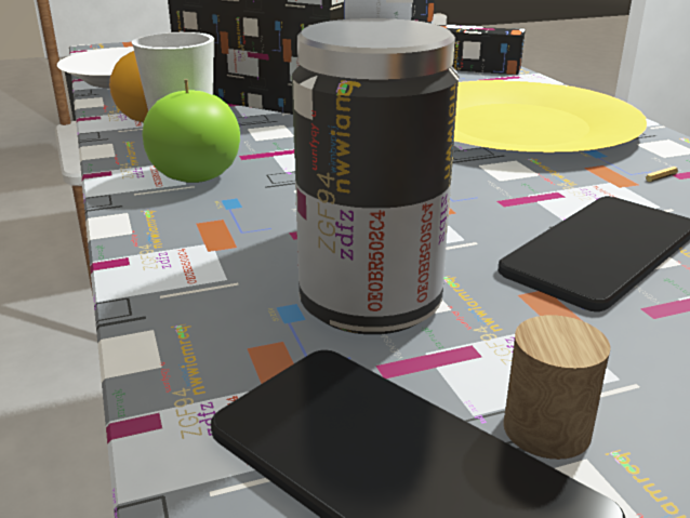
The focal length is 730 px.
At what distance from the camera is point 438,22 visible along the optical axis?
245.4 centimetres

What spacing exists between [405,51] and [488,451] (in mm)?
171

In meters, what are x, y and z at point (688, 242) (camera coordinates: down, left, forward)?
(-0.011, -0.225, 0.478)

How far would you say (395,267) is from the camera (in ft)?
1.179

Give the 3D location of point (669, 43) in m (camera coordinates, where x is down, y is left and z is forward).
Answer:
(-0.600, -0.906, 2.033)

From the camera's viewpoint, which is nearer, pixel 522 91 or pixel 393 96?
pixel 393 96

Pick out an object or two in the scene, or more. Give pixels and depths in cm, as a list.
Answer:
- phone [597,252]: 44.8 cm
- jar [373,170]: 33.4 cm
- cylinder [555,385]: 28.6 cm
- plate [542,117]: 70.6 cm

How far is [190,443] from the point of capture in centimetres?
31.1

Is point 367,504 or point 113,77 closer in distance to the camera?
point 367,504

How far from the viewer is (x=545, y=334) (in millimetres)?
301

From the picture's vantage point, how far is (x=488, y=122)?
691 mm

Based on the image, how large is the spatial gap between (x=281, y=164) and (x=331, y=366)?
0.292 meters

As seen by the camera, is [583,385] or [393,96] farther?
[393,96]

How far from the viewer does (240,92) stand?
746mm

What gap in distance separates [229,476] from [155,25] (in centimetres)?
183.5

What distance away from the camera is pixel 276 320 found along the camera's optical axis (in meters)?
0.396

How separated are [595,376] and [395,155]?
0.421 feet

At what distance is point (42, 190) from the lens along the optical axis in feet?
8.945
